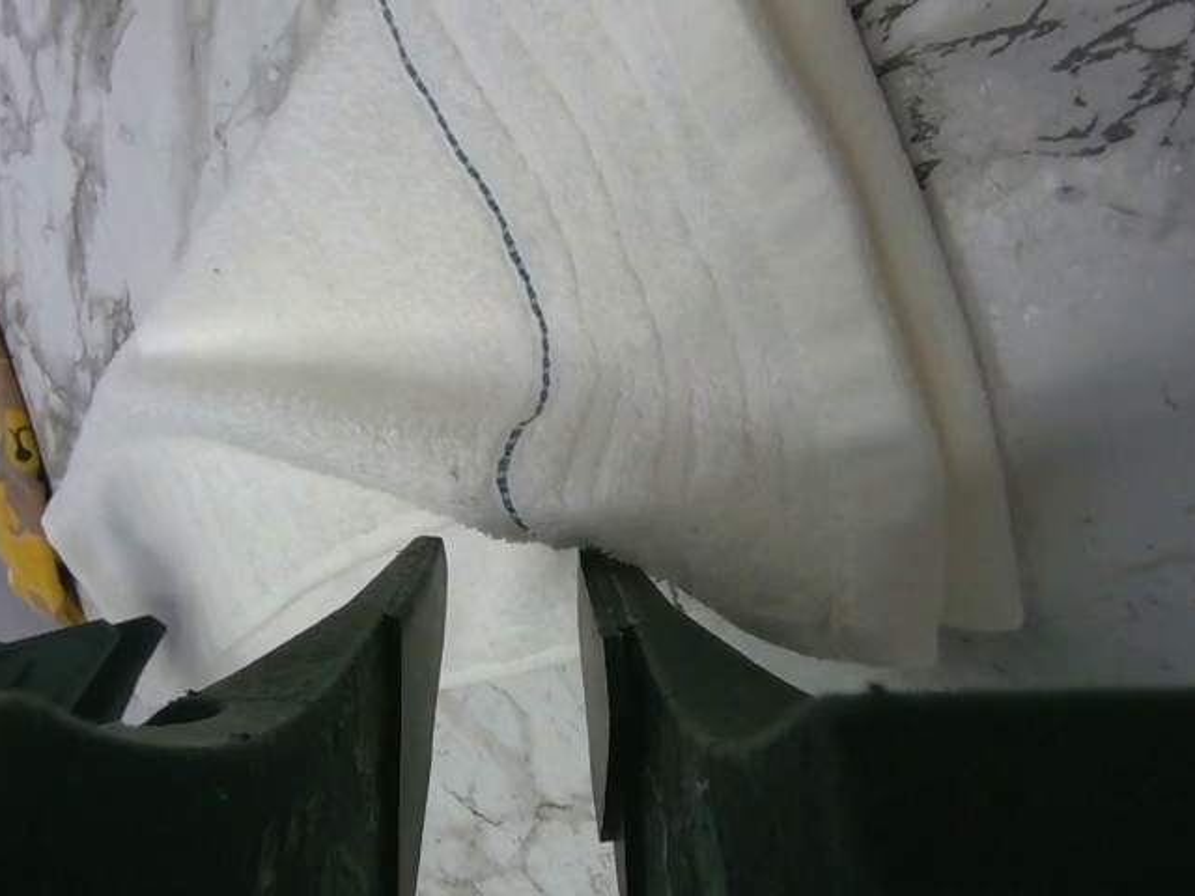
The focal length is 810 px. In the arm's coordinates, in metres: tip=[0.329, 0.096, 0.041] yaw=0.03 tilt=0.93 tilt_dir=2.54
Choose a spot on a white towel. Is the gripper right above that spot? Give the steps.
White towel: pixel (520, 322)
Going straight down, the gripper lands at: (552, 535)
Offset right in the picture ≈ -0.018 m
Offset up in the picture ≈ 0.037 m
Picture right, in the arm's axes = (cos(yaw), sin(yaw)) = (cos(0.03), sin(0.03)) = (1.000, 0.030)
Picture up, in the arm's axes = (-sin(yaw), cos(yaw)) = (-0.030, 1.000)
Move = offset right · picture right + offset up · picture up = -0.018 · (1.000, 0.030) + 0.037 · (-0.030, 1.000) = (-0.019, 0.036) m
New position = tip + move = (0.329, 0.096) + (-0.019, 0.036) = (0.310, 0.132) m
Distance to move = √((-0.019)² + 0.036²) = 0.041 m
Lined up (within 0.02 m)? 0.041 ≥ 0.02, so no
